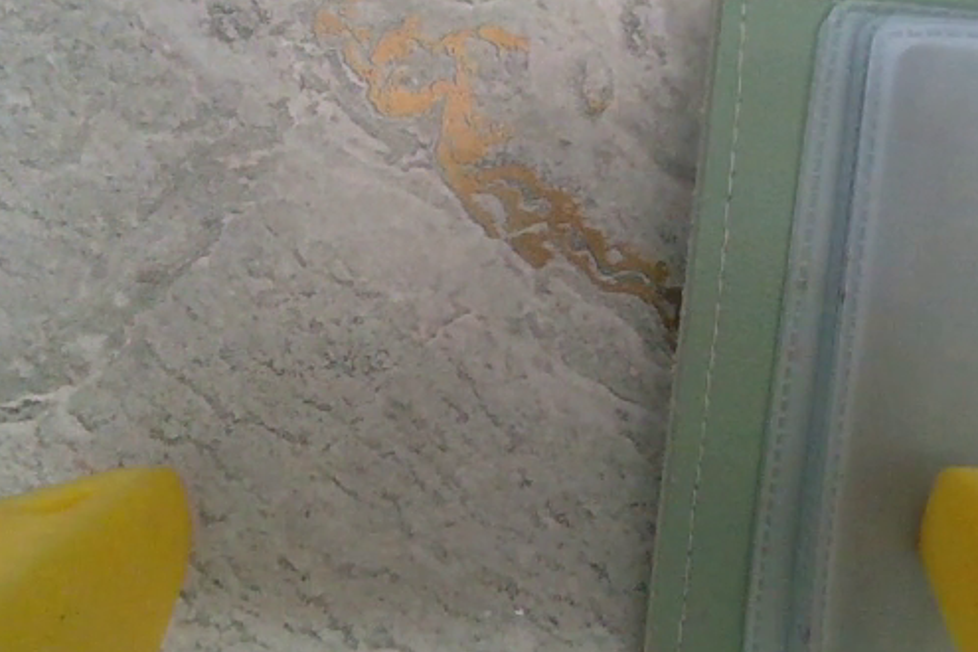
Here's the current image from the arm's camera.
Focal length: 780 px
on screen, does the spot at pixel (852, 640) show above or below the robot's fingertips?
Below
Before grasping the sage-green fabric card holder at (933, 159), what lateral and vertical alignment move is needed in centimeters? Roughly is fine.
Right: 4 cm, then up: 4 cm
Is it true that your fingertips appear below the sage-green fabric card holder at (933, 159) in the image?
Yes
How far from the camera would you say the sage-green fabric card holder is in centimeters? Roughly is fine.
9 cm
